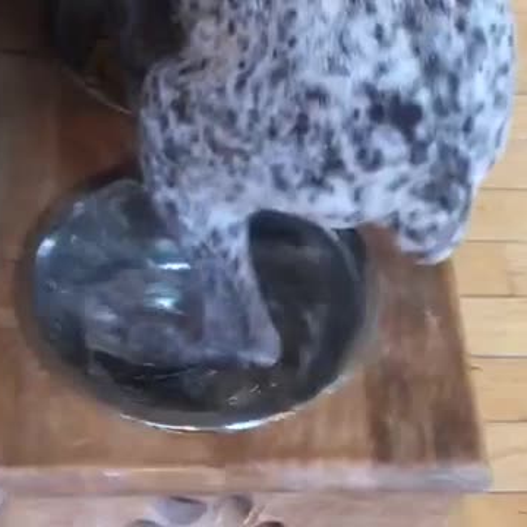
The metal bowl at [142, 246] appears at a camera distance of 1.75 metres.
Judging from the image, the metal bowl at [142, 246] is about 0.26 metres long.
